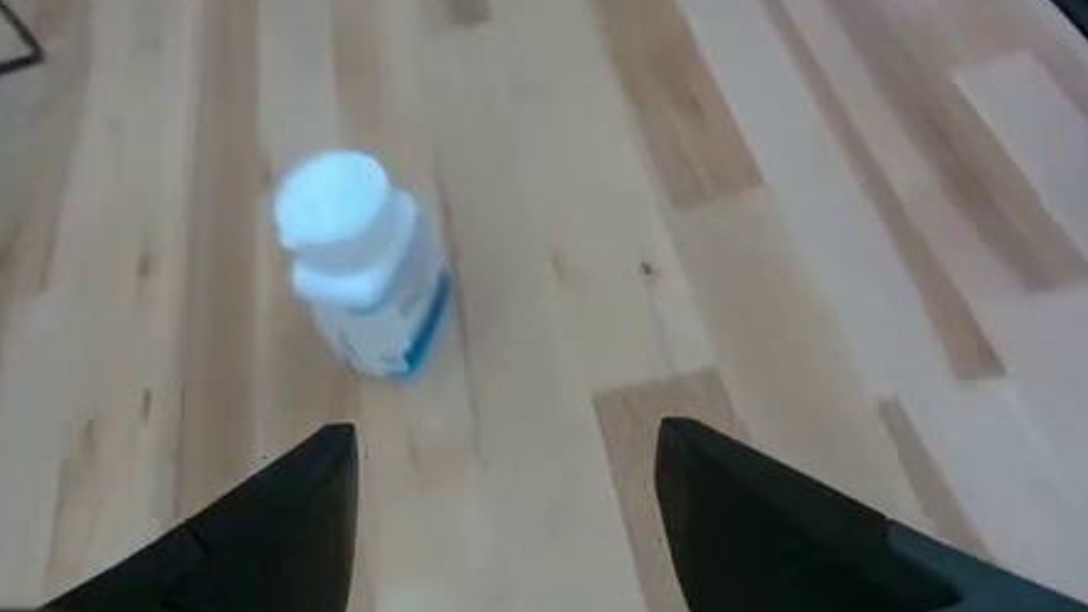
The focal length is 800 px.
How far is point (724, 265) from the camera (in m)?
0.307
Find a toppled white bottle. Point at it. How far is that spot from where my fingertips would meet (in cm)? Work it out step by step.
Where the fingertips would meet: at (506, 459), depth ≈ 11.0 cm
Toppled white bottle: at (371, 275), depth ≈ 26.7 cm
Forward = object depth − fingertip depth = 26.7 − 11.0 = 15.7 cm
Right of the fingertips ≈ -3.0 cm
Down from the fingertips ≈ -3.4 cm
Straight-line distance = √(forward² + right² + down²) = √(15.7² + (-3.0)² + (-3.4)²) = 16.3 cm
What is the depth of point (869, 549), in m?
0.068
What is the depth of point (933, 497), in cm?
24.6
